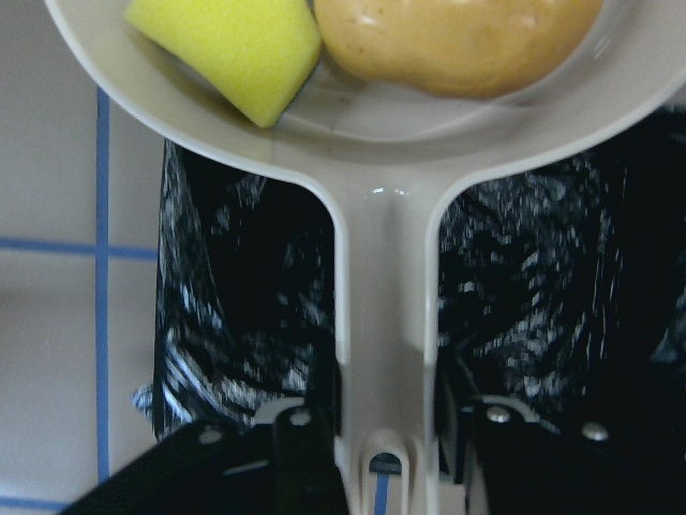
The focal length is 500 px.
From the camera's point of view, is point (208, 476) more than 7 centimetres away? True or false? True.
is point (108, 429) further away than 20 centimetres from cam
True or false? True.
Between point (647, 465) and point (636, 423), which is at greater depth? Point (636, 423).
Tell me the distance between the camera and point (521, 328). Roughly is fine. Write numbers in words. Thirty centimetres.
What's the distance from my viewpoint to point (130, 480)? Roughly is fine. Write numbers in words. Nine centimetres.
